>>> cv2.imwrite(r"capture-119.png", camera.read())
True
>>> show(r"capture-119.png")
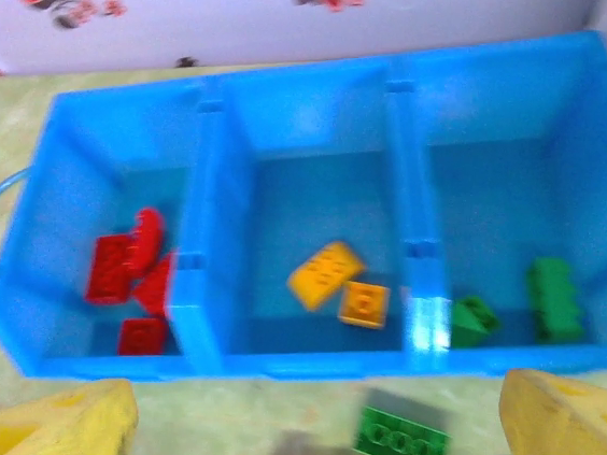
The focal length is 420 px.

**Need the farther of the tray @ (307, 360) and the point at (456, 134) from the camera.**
point at (456, 134)

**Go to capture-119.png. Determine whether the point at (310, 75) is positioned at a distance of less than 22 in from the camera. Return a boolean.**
true

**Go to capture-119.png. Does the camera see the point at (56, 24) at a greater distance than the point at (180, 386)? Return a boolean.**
true

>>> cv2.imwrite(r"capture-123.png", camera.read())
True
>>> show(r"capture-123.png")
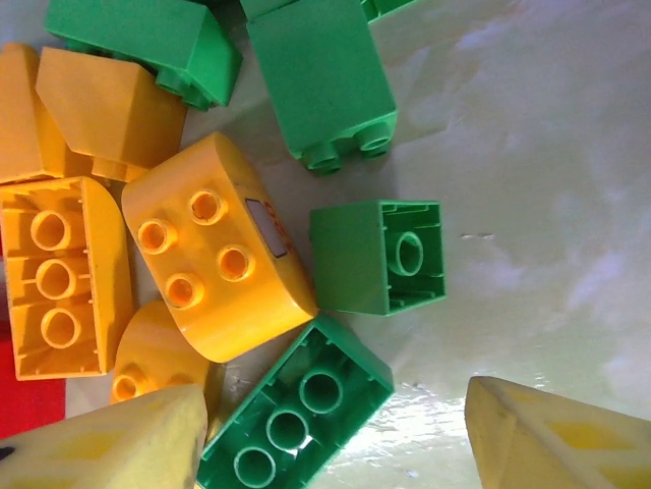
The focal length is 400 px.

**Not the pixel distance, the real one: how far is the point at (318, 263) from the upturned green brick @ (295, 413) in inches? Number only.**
1.8

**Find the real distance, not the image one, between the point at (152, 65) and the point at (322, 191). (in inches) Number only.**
2.5

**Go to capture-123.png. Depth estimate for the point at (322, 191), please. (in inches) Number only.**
5.5

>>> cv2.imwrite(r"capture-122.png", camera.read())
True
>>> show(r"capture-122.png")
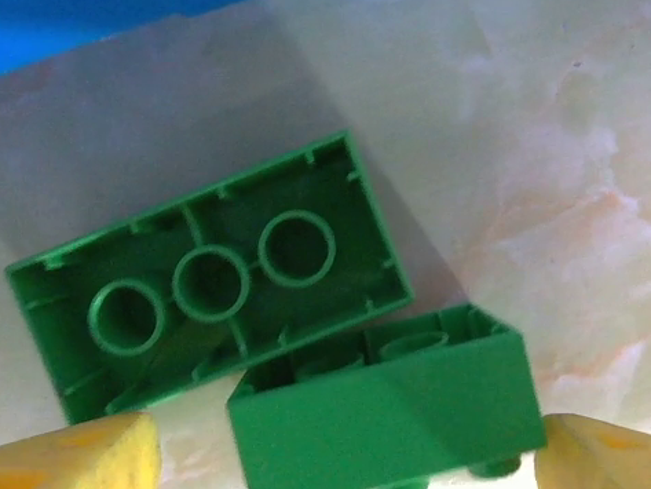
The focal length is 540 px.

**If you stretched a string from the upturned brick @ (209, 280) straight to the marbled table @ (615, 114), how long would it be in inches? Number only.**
3.6

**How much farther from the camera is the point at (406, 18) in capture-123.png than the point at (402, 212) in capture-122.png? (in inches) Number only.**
0.8

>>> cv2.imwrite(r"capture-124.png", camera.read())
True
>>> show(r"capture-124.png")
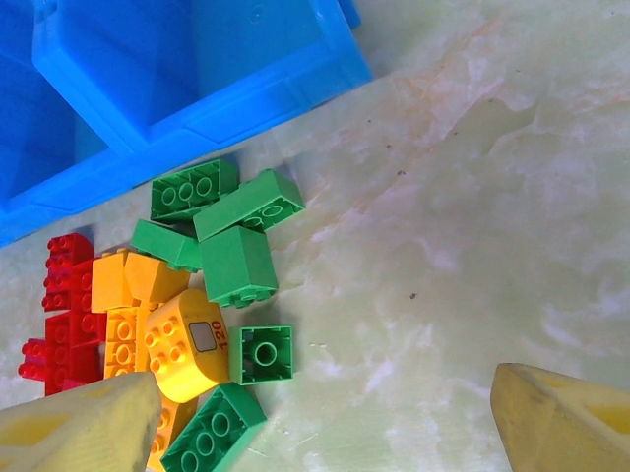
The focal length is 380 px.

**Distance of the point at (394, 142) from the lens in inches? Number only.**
9.1

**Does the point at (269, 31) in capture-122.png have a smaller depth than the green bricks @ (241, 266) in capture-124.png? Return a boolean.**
true

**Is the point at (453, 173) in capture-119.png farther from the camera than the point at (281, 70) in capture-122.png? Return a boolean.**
true

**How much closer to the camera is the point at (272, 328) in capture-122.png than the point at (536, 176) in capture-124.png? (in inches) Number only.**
3.2

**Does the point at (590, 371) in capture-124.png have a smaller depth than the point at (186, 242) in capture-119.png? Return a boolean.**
true

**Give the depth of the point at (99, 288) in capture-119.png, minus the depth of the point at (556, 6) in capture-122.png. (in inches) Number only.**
10.7

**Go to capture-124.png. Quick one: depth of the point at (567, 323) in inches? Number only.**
7.0

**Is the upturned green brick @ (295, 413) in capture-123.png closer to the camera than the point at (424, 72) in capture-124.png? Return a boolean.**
true

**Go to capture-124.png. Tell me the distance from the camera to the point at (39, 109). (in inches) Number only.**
13.5

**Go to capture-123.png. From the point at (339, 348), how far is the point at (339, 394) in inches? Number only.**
0.6

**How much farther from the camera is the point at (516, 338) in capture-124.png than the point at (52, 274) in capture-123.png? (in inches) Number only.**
2.2

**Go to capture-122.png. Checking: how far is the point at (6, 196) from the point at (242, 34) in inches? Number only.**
2.4

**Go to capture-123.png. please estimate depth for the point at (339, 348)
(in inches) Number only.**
4.6

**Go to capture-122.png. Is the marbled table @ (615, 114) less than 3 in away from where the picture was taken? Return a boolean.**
false

